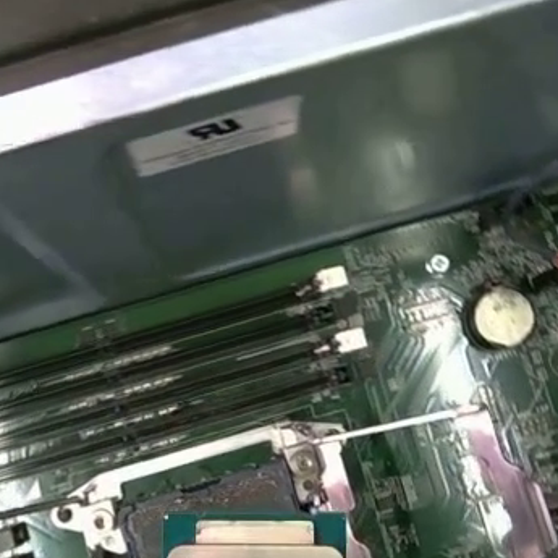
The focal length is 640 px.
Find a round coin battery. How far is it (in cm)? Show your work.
Pixel: (497, 312)
Opposite edges: (460, 317), (536, 317)
Span in the image = 536 - 460 = 76 px
Real span ≈ 2.4 cm
Depth = focal length · real span / span in the image = 640 · 2.4 / 76 = 20.2 cm
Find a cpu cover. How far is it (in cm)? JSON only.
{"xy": [508, 492], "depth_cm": 16.7}
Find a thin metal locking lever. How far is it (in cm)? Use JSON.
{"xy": [410, 422], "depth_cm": 21.7}
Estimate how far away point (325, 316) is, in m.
0.206
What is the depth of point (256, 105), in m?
0.105
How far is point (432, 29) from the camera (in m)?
0.073
